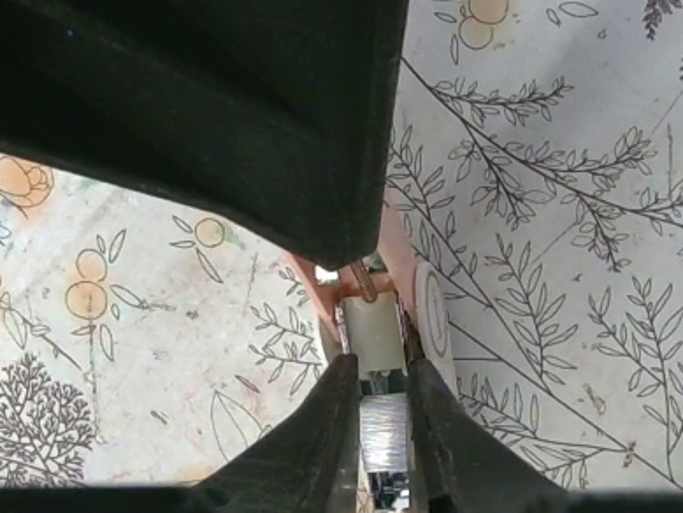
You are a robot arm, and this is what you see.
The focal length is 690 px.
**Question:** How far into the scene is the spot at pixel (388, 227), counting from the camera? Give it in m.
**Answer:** around 0.151 m

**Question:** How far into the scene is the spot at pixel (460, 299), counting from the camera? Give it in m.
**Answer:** around 0.178 m

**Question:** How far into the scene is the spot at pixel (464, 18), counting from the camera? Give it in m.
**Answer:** around 0.174 m

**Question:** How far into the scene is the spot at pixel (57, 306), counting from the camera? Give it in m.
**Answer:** around 0.202 m

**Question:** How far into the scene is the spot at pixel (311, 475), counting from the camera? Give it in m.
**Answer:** around 0.083 m

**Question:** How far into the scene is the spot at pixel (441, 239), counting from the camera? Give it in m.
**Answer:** around 0.178 m

